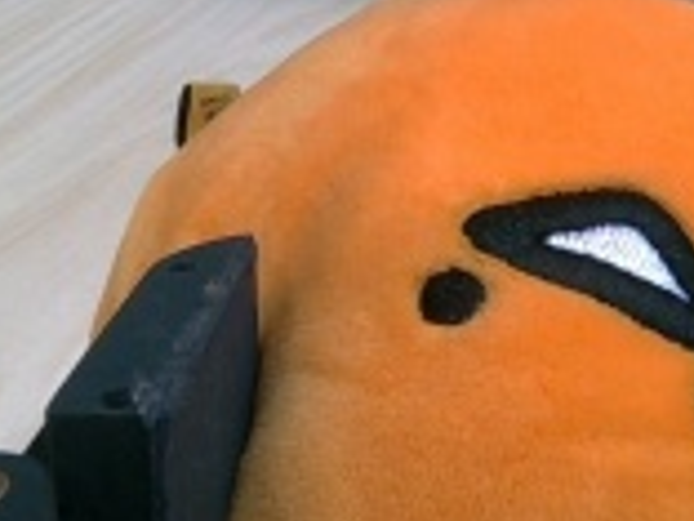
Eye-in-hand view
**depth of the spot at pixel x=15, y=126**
24.5 centimetres

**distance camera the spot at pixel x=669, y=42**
9.8 centimetres

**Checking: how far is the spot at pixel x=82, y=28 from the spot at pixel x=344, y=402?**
22.3 centimetres

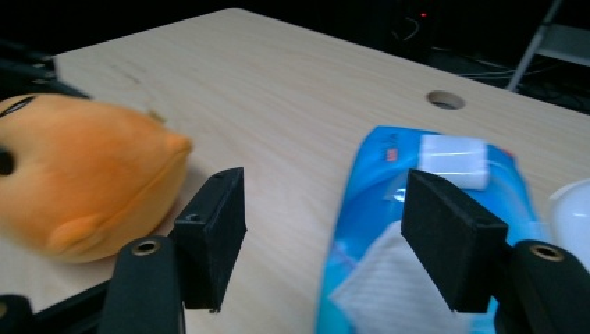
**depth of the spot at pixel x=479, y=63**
195.4 centimetres

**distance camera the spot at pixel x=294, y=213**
26.1 centimetres

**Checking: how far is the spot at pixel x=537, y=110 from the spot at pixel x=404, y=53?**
150.4 centimetres

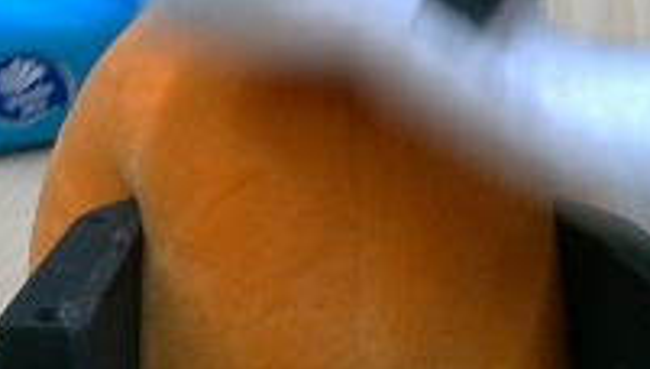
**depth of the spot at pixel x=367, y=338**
7.9 centimetres

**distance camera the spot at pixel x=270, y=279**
7.9 centimetres

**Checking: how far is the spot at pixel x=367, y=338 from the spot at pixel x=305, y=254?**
1.2 centimetres

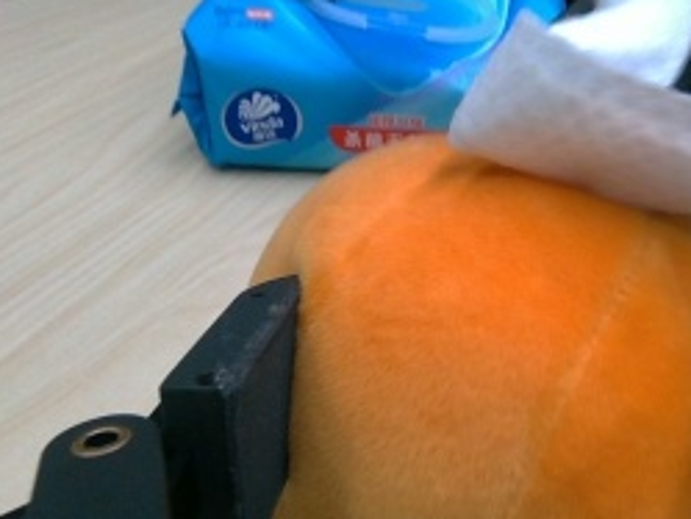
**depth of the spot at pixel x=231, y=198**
29.2 centimetres

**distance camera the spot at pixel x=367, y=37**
27.1 centimetres

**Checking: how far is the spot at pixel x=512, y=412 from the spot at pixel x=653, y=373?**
2.1 centimetres

